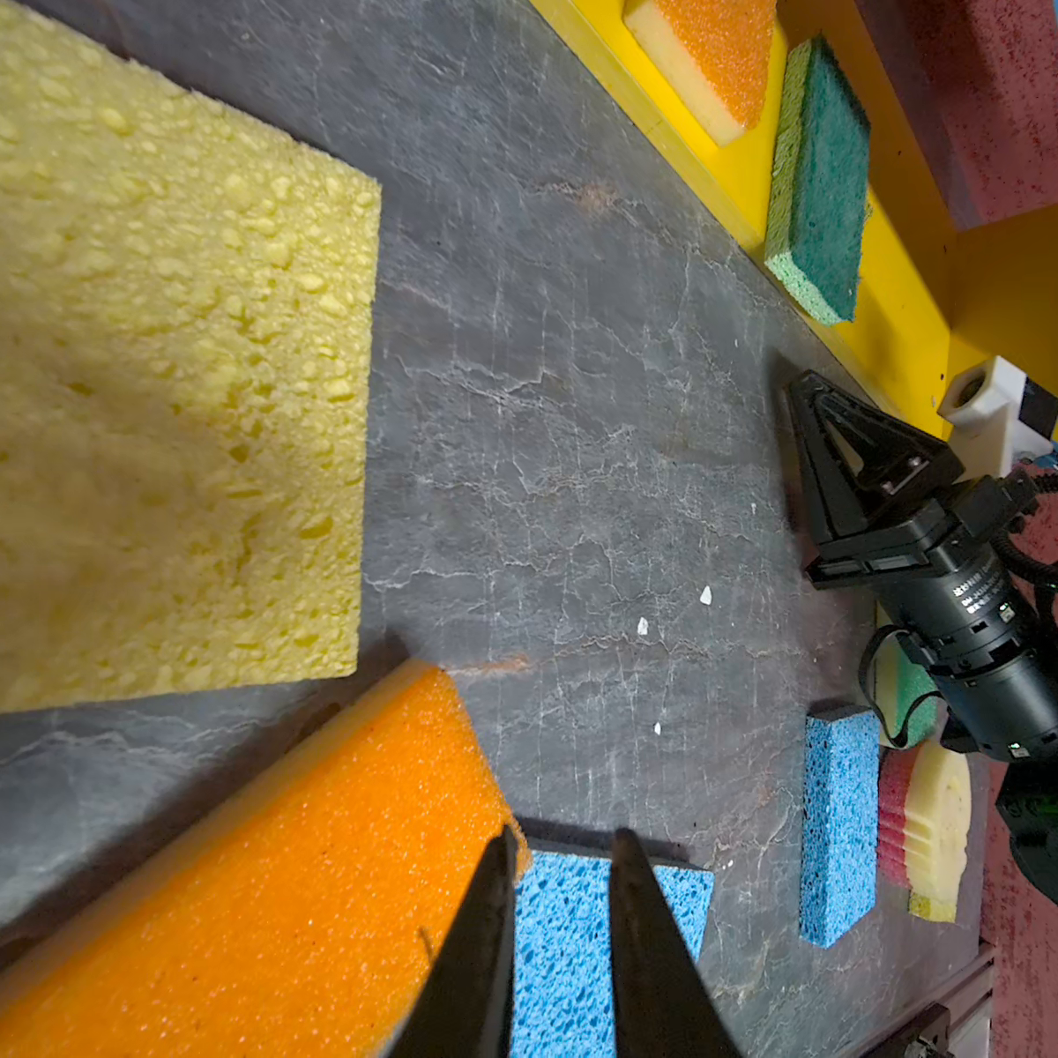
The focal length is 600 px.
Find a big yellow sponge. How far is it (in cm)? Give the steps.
Position in the image: (154, 519)
Endpoints: (138, 695), (186, 90)
Apparent span = √((186 - 138)² + (695 - 90)²) = 607 px
Physical span ≈ 11.8 cm
Depth = focal length · physical span / apparent span = 600 · 11.8 / 607 = 11.7 cm
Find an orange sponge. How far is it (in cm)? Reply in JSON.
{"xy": [266, 942], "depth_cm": 13.3}
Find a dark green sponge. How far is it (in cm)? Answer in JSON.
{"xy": [819, 182], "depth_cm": 30.1}
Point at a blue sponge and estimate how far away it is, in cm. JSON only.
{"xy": [843, 736], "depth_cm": 35.7}
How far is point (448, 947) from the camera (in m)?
0.071
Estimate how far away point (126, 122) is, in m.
0.119
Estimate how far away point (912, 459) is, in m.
0.299
